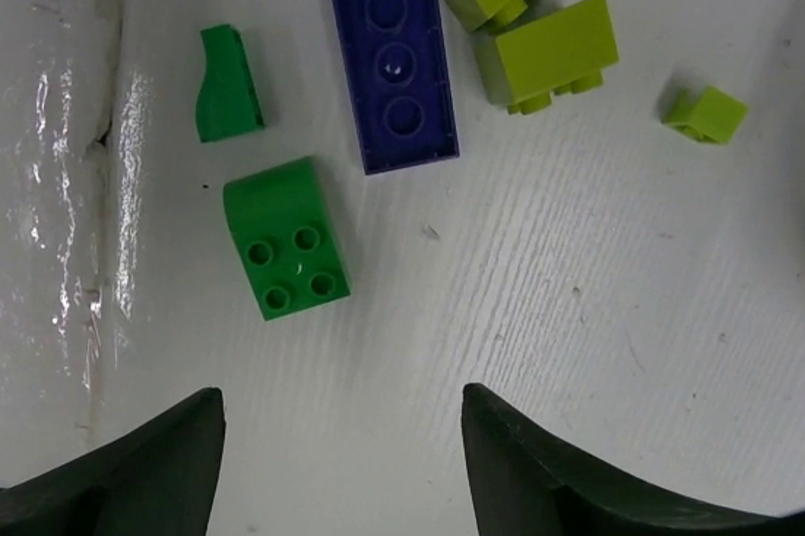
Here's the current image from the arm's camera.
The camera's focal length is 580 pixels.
The separation between the fingertips and the tiny green lego at [276, 211] measures 7.2 centimetres.
The separation between the fingertips and the small green brick at [712, 119] measures 14.8 centimetres.
